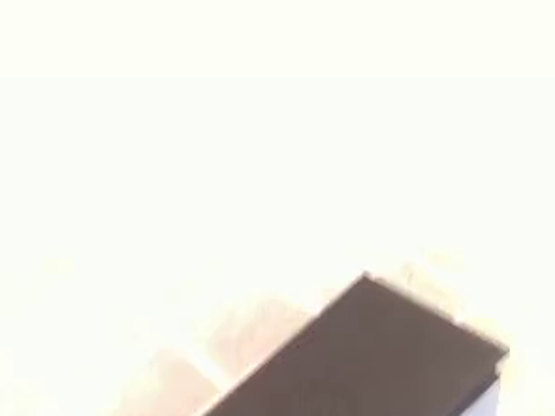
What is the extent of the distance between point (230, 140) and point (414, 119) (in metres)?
0.08

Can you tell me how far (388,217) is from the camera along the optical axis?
0.47 metres

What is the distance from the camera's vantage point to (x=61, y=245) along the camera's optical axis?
485mm

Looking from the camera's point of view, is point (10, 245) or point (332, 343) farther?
point (10, 245)

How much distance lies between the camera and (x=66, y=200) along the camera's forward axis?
0.50 meters

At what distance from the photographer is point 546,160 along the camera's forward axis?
486 millimetres

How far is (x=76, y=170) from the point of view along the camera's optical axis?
512 mm

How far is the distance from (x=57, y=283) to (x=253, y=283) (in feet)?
0.27

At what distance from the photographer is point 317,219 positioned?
18.62 inches

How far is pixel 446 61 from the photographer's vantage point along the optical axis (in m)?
0.53

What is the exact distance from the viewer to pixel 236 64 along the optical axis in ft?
1.78

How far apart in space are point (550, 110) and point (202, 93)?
0.16 metres

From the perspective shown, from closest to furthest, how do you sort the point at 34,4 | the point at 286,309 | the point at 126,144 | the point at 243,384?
the point at 243,384 < the point at 286,309 < the point at 126,144 < the point at 34,4

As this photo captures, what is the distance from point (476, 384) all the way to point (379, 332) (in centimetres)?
3.8

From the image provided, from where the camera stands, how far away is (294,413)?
1.224ft

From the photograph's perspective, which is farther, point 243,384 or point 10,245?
point 10,245

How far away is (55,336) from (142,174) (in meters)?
0.08

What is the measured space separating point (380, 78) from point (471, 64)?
0.144 feet

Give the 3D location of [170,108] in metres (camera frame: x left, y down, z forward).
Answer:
(0.049, -0.046, 0.527)

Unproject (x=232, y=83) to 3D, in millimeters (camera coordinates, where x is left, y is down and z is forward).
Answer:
(21, -58, 533)

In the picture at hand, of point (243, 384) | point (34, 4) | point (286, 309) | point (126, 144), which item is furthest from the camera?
point (34, 4)

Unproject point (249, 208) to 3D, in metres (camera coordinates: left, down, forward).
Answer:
(0.012, 0.000, 0.480)

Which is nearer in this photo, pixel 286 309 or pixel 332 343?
pixel 332 343
